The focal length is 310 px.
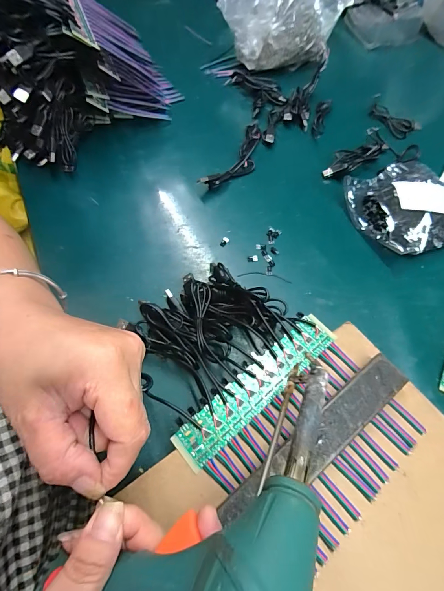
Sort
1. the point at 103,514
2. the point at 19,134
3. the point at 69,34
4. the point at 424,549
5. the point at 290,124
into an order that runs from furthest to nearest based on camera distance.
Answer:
the point at 290,124
the point at 19,134
the point at 69,34
the point at 424,549
the point at 103,514

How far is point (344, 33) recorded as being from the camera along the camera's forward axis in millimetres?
621

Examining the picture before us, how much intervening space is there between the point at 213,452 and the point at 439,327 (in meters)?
0.264

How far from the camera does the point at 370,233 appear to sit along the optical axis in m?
0.381

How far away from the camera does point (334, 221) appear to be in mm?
398

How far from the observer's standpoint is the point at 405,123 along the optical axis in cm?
47.5

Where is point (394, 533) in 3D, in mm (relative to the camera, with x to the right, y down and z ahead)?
(120, 166, 214)

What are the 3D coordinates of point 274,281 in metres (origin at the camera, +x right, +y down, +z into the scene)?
(0.060, -0.016, 0.356)

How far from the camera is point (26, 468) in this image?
24.9 cm

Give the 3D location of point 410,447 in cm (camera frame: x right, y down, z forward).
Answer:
(14.5, 11.7, 23.7)

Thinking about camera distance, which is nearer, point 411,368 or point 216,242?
point 411,368

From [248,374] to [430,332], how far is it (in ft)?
0.668

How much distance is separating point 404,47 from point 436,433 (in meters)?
0.704

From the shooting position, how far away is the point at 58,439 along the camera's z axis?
157 millimetres

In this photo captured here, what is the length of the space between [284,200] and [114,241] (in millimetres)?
232

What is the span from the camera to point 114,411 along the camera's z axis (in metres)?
0.154

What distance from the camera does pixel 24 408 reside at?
15.7 cm

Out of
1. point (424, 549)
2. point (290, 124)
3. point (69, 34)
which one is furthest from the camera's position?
point (290, 124)

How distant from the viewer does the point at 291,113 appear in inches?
19.17

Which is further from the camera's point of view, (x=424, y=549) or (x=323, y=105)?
(x=323, y=105)

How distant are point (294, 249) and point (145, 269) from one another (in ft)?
0.595

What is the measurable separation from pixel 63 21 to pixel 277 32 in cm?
34.7

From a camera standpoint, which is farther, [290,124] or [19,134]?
[290,124]
